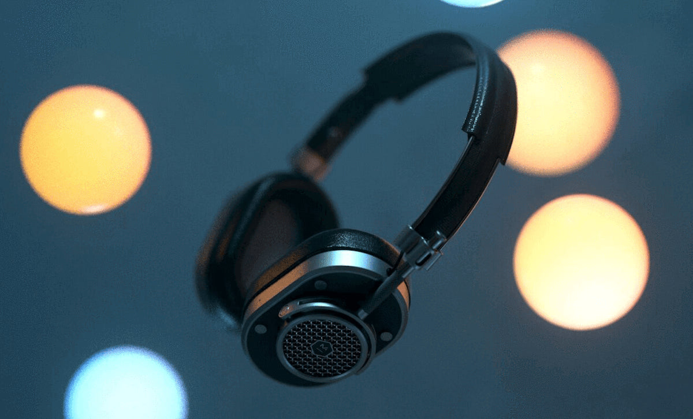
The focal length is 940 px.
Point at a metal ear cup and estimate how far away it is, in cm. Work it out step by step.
Position in the image: (324, 309)
Edge pixels: (257, 366), (394, 248)
Size in the image = sqrt((394 - 257)**2 + (366 - 248)**2) = 181 px
True size ~ 8.4 cm
Depth = focal length * true size / size in the image = 940 * 8.4 / 181 = 43.6 cm
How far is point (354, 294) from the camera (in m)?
0.435
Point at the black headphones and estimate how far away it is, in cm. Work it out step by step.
Position in the image: (346, 266)
Edge pixels: (246, 352), (492, 50)
Size in the image = sqrt((492 - 246)**2 + (352 - 50)**2) = 390 px
True size ~ 18.5 cm
Depth = focal length * true size / size in the image = 940 * 18.5 / 390 = 44.6 cm
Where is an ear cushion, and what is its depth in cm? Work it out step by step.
Position in the image: (323, 246)
Edge pixels: (249, 290), (385, 241)
Size in the image = sqrt((385 - 249)**2 + (290 - 241)**2) = 145 px
True size ~ 6.8 cm
Depth = focal length * true size / size in the image = 940 * 6.8 / 145 = 44.1 cm
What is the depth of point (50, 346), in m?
0.642
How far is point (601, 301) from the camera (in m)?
0.640
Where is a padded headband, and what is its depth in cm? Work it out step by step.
Position in the image: (477, 122)
Edge pixels: (313, 132), (515, 114)
Size in the image = sqrt((515 - 313)**2 + (132 - 114)**2) = 203 px
True size ~ 9.8 cm
Depth = focal length * true size / size in the image = 940 * 9.8 / 203 = 45.4 cm
